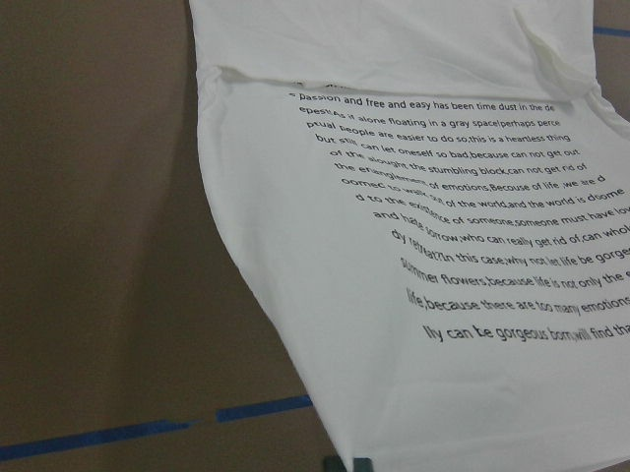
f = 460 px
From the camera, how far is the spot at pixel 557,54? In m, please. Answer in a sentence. In this image, the depth of the spot at pixel 557,54 is roughly 0.508 metres.
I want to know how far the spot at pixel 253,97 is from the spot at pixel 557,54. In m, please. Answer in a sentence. Measured point to point, the spot at pixel 253,97 and the spot at pixel 557,54 are 0.350 metres apart.
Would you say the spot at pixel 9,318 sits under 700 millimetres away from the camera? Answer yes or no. yes
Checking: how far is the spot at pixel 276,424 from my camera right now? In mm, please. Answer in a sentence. Along the camera's viewing axis, the spot at pixel 276,424 is 363 millimetres out.
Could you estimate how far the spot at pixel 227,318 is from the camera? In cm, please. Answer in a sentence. The spot at pixel 227,318 has a depth from the camera of 37.1 centimetres.
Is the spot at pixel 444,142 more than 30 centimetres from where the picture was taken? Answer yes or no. yes
